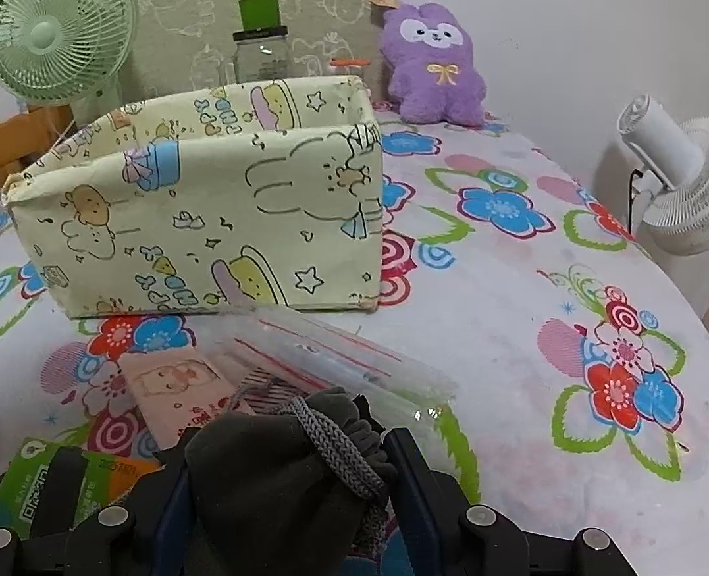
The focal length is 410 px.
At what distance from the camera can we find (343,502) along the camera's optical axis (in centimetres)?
9.0

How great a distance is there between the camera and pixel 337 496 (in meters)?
0.09

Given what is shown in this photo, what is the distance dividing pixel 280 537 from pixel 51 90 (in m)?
0.55

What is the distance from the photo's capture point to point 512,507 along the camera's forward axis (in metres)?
0.13

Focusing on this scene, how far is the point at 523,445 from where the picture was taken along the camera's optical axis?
150 mm

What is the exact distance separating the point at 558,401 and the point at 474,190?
0.720 feet

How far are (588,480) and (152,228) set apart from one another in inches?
8.81

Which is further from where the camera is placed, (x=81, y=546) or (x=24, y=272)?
(x=24, y=272)

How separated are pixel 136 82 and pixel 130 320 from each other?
1.858ft

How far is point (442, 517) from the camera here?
0.07 meters

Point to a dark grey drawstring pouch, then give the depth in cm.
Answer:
(280, 488), 8.8 cm

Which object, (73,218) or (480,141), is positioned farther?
(480,141)

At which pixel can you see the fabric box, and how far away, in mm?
[194, 218], 172 mm

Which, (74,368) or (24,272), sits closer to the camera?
(74,368)

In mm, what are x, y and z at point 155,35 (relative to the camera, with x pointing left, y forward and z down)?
(304, 516, -432)

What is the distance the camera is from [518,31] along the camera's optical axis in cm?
55.4

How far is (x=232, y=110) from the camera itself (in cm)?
27.7

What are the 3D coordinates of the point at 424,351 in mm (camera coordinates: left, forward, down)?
(-34, 192, 30)

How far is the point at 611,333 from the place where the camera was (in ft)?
0.66
